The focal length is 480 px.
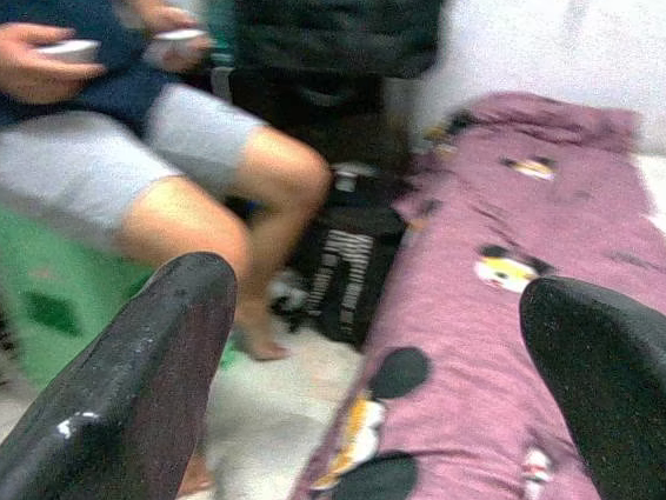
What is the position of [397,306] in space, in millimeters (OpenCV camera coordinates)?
(99, 88, 732)

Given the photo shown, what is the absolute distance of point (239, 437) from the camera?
99.5cm

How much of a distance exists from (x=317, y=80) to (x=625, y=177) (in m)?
0.721

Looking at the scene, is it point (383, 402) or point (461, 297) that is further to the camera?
point (461, 297)

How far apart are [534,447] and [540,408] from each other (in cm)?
6.3

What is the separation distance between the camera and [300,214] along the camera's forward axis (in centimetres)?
93.7

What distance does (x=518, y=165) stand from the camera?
1122 millimetres

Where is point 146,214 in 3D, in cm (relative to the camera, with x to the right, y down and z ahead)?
(-25.5, -4.8, 65.7)

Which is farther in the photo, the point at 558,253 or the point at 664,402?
the point at 558,253

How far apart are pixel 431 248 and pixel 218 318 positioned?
2.545 feet

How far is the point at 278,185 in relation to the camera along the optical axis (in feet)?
2.906

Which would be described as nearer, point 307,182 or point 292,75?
point 307,182

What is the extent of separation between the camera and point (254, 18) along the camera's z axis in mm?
1032

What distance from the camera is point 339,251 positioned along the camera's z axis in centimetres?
117.8

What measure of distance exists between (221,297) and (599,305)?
0.227ft

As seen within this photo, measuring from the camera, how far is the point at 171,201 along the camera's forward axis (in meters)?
0.669

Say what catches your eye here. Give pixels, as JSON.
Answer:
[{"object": "blanket", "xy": [524, 280]}]

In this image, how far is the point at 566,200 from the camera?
3.113 feet
